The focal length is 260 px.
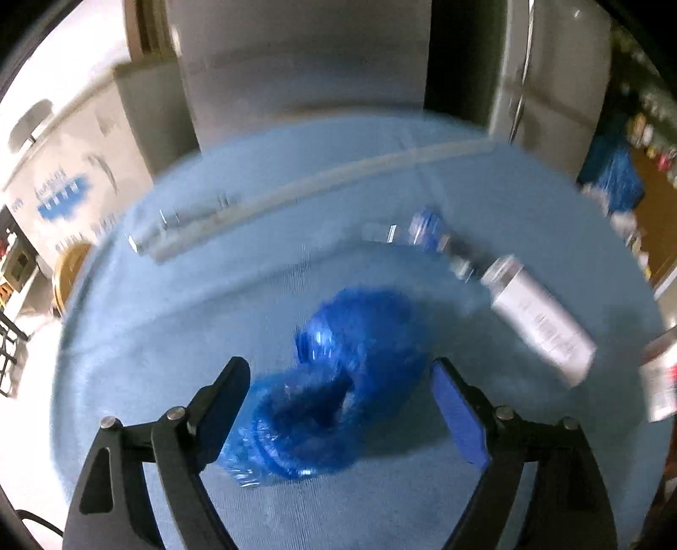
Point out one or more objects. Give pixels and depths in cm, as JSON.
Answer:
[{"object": "crumpled blue plastic bag", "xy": [334, 381], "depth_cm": 10.3}, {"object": "white box", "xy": [542, 322], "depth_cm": 15.1}]

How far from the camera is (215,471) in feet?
0.388

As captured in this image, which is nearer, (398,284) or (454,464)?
(454,464)

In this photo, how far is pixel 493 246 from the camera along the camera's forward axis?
217mm

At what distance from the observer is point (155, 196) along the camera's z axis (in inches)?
11.92

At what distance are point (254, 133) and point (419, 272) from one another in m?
0.410

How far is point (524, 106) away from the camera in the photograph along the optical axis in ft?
1.481

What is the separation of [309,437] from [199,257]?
0.641 ft

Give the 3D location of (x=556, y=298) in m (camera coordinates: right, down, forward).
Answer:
(0.204, 0.008, 0.180)

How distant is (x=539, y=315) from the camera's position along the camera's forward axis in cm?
15.4

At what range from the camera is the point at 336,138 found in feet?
1.189

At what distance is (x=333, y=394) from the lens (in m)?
0.102

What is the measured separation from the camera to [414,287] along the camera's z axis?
19.2 centimetres

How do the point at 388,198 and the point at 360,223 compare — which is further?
the point at 388,198

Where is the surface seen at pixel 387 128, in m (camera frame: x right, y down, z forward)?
(0.088, -0.286, 0.391)

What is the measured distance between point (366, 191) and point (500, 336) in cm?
19.6

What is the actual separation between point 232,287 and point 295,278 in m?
0.053
